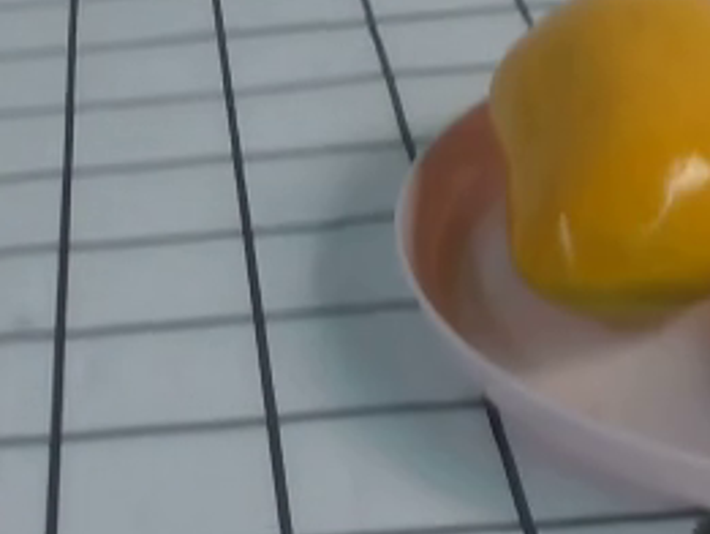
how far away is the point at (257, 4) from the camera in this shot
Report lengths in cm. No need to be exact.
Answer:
The camera sees the point at (257, 4) at a depth of 55 cm.
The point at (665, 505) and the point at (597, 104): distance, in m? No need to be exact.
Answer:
Taking depth into account, the point at (665, 505) and the point at (597, 104) are 0.09 m apart.
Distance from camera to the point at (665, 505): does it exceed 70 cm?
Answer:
no
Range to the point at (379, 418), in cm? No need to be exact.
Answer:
The depth of the point at (379, 418) is 36 cm.
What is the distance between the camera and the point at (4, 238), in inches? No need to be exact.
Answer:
The point at (4, 238) sits 17 in from the camera.
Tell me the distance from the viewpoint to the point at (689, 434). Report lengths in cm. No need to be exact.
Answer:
Relative to the camera, the point at (689, 434) sits at a depth of 36 cm.
